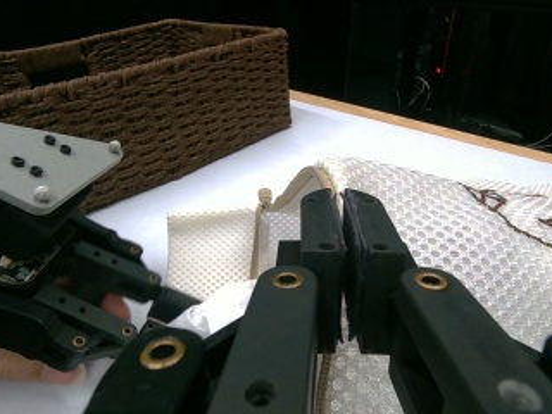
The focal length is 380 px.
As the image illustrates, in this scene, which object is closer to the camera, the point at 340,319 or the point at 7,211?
the point at 340,319

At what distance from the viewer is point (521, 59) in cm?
155.7

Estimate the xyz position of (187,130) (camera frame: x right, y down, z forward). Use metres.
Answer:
(-0.094, -0.082, 0.407)

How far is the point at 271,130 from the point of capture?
0.49 metres

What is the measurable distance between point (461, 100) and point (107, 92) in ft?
5.25

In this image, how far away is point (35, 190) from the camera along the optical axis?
15.0 centimetres

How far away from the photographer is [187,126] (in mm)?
406

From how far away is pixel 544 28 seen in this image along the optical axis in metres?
1.47

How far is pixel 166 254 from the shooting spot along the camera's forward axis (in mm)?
317

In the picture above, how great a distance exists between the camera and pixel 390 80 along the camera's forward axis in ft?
5.00

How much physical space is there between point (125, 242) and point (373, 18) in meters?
1.44

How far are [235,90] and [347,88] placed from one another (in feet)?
4.07

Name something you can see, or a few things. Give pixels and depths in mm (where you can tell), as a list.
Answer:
- basket (147, 85): 365 mm
- drawstring (299, 185)

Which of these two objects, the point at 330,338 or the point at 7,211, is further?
the point at 7,211

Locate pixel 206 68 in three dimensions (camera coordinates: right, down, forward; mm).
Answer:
(-72, -145, 398)

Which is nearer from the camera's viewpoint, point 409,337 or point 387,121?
point 409,337

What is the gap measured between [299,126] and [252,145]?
78 millimetres

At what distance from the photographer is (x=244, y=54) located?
422 millimetres
